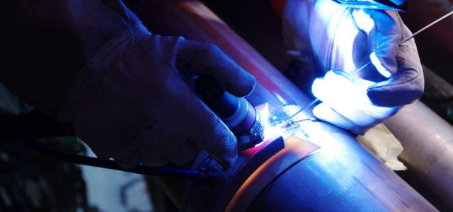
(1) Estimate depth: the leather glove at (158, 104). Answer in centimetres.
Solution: Close to 37.8 cm.
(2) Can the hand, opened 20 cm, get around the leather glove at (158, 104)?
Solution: yes
